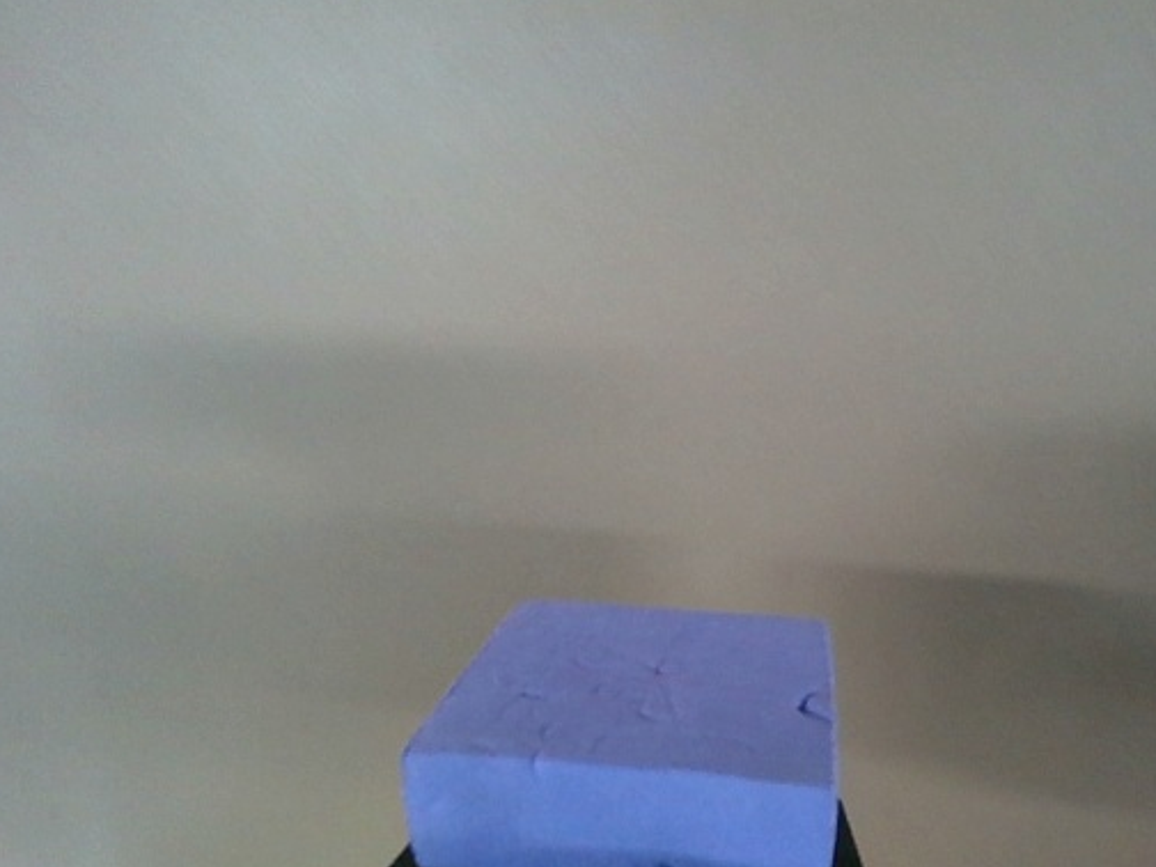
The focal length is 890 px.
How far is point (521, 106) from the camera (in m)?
0.258
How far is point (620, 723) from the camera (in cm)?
12.5
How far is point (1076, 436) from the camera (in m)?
0.260
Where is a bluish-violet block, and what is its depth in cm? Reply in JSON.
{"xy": [622, 780], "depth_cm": 11.4}
